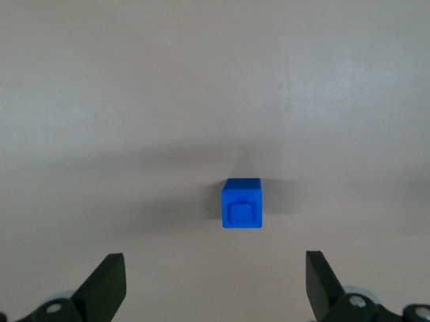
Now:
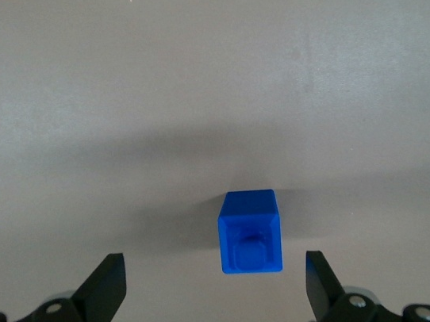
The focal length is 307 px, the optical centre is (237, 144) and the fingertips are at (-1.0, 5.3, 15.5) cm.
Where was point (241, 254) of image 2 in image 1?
[236, 212]
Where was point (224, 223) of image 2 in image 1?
[225, 194]
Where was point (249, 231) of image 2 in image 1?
[241, 200]
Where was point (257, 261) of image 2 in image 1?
[246, 217]
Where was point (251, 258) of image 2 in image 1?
[242, 215]
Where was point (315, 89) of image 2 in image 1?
[292, 110]
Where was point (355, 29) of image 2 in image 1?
[321, 71]
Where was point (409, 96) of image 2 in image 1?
[356, 118]
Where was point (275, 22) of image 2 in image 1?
[267, 63]
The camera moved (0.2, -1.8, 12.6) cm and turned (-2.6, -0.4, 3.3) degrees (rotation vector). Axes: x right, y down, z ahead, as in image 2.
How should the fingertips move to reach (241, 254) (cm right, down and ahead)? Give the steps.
In image 1: (236, 212)
Lens distortion: small
Without the rotation = (236, 212) rotated by (2.6, 0.4, -3.3) degrees = (242, 197)
Parallax in y = 197 - 254 = -57 px
Pixels from centre = 197 - 144 = 53 px
Depth = (focal length × move down - pixels from centre × move ahead) / parallax = (307 × (-1.8) - 53 × 12.6) / (-57) = (-552.6 - 667.8) / (-57) = -1220.4 / (-57) = 21.4 cm
Right of the camera = (x - centre x) × depth / focal length = (241 - 237) × 21.4 / 307 = 0.3 cm
Down from the camera = (y - centre y) × depth / focal length = (254 - 144) × 21.4 / 307 = 7.7 cm
From the fingertips = (right, down, depth) - fingertips = (0.3, 7.7, 21.4) - (-1.0, 5.3, 15.5) = (1.3, 2.4, 5.9) cm
Between the fingers? no
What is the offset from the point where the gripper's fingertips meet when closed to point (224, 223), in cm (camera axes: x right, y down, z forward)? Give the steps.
In image 1: (225, 194)
Lens distortion: small
Without the rotation = (225, 194) rotated by (2.6, 0.4, -3.3) degrees = (230, 180)
Parallax in y = 180 - 223 = -43 px
Pixels from centre = 180 - 144 = 36 px
Depth = (focal length × move down - pixels from centre × move ahead) / parallax = (307 × (-1.8) - 36 × 12.6) / (-43) = (-552.6 - 453.6) / (-43) = -1006.2 / (-43) = 23.4 cm
Right of the camera = (x - centre x) × depth / focal length = (224 - 237) × 23.4 / 307 = -1.0 cm
Down from the camera = (y - centre y) × depth / focal length = (223 - 144) × 23.4 / 307 = 6.0 cm
From the fingertips = (right, down, depth) - fingertips = (-1.0, 6.0, 23.4) - (-1.0, 5.3, 15.5) = (0.0, 0.7, 7.9) cm
Between the fingers? no
